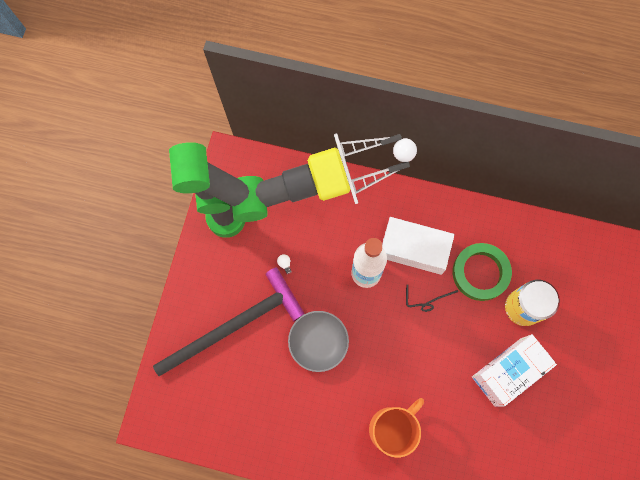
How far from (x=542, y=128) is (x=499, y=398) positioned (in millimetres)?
498

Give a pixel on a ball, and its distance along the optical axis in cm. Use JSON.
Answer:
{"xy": [405, 150], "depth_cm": 112.8}

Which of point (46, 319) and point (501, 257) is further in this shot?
point (46, 319)

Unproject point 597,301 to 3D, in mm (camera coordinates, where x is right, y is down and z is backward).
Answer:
(550, 122, -1338)

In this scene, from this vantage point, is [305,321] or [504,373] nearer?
[504,373]

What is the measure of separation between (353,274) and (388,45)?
1.16 meters

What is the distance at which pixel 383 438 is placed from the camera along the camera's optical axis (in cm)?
127.6

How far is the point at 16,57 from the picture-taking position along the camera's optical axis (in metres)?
2.23

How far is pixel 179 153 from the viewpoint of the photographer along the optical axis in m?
1.06

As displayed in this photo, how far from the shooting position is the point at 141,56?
2.22 m

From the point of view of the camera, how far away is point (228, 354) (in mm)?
1322

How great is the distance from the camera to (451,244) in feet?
4.31

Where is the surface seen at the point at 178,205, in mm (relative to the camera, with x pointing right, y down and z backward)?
(-439, -107, -2094)

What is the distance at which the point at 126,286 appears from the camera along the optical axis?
2.03 metres

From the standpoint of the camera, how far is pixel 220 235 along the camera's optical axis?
4.470ft

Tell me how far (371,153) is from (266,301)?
1.503ft

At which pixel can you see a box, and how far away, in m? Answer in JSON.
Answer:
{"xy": [514, 371], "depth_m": 1.228}

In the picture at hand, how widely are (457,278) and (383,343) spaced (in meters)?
0.19

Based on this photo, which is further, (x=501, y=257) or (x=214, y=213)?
(x=501, y=257)
